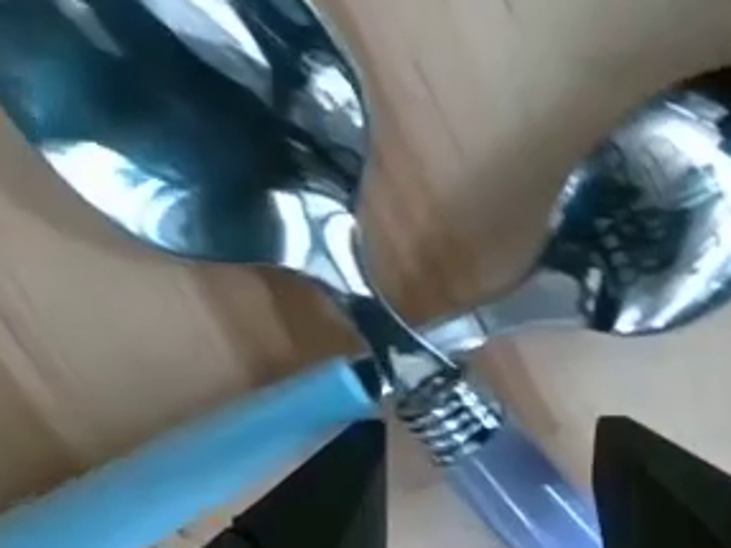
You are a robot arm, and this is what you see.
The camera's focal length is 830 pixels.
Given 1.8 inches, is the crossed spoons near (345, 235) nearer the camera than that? no
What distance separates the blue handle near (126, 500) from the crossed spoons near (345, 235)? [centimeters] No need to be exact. 5 centimeters
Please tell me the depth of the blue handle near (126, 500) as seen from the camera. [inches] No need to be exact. 4 inches
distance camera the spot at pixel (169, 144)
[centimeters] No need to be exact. 9 centimeters
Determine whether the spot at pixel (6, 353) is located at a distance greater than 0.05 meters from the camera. yes
